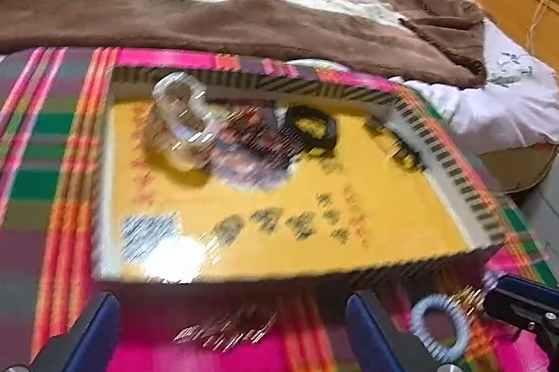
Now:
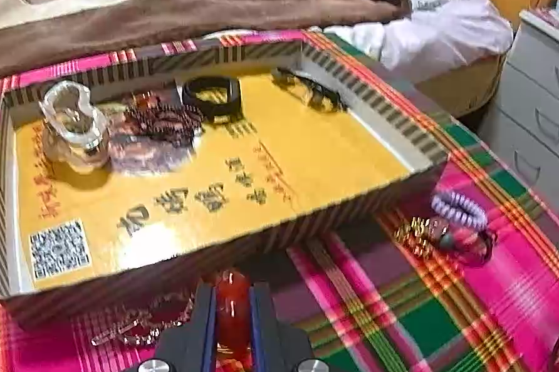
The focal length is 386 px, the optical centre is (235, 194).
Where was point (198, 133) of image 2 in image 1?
[294, 160]
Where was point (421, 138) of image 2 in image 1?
[486, 216]
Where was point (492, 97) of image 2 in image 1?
[539, 183]
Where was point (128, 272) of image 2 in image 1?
[231, 281]
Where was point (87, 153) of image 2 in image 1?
[191, 151]
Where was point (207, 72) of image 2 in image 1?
[307, 101]
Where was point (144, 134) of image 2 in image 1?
[244, 147]
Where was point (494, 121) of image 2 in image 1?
[535, 206]
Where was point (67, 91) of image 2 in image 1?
[178, 84]
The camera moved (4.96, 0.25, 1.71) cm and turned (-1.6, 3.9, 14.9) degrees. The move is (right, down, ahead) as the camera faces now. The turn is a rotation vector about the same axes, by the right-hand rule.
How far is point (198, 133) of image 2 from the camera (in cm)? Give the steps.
Same point in image 1: (294, 160)
Lens distortion: small
Without the rotation = (294, 160) rotated by (1.6, -3.9, -14.9) degrees = (256, 139)
Shift in x = 256 - 198 = 58 px
Pixels from centre = 256 - 235 = 21 px
Depth = (focal length * move right - pixels from centre * move ahead) / shift = (386 * 4.96 - 21 * 1.71) / 58 = (1914.56 - 35.91) / 58 = 1878.65 / 58 = 32.4 cm
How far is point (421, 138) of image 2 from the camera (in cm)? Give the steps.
Same point in image 1: (486, 216)
Lens distortion: too large to triangulate
Depth: about 30.0 cm
